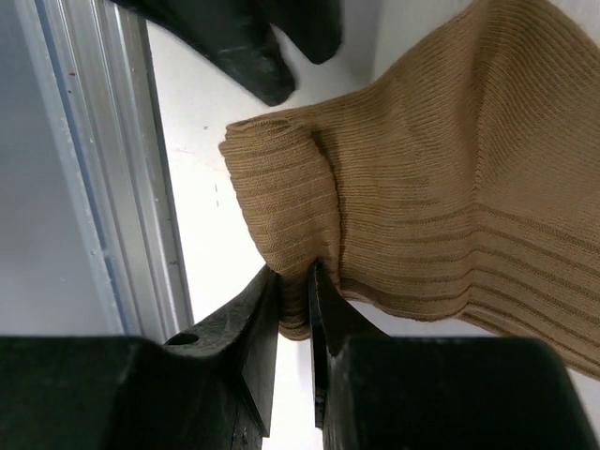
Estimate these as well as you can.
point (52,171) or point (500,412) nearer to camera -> That would be point (500,412).
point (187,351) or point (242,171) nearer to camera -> That would be point (187,351).
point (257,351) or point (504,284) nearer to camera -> That would be point (257,351).
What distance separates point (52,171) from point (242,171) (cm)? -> They're about 21.8 centimeters apart.
